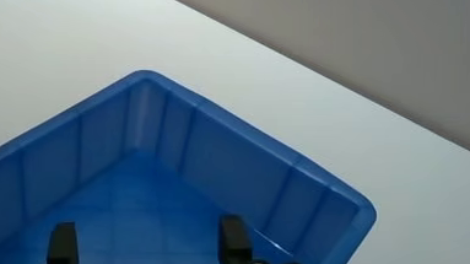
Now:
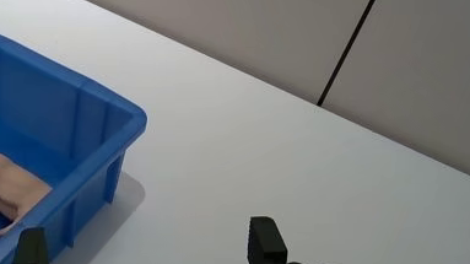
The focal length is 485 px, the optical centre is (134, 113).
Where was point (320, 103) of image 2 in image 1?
out of view
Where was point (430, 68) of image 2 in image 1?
out of view
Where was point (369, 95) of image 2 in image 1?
out of view
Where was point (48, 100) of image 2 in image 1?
[248, 170]
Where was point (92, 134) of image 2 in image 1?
[297, 215]
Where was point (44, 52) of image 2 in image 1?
[216, 98]
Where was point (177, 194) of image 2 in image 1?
out of view
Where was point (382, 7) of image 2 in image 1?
out of view
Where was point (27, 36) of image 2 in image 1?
[197, 79]
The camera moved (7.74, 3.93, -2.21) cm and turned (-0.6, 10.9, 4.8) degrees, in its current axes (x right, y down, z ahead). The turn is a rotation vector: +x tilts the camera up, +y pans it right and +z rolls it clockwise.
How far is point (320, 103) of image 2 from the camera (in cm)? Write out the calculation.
In image 1: out of view, so can't triangulate
Depth ≈ 49.3 cm
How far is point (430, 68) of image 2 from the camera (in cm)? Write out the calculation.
In image 1: out of view, so can't triangulate
Depth ≈ 42.2 cm
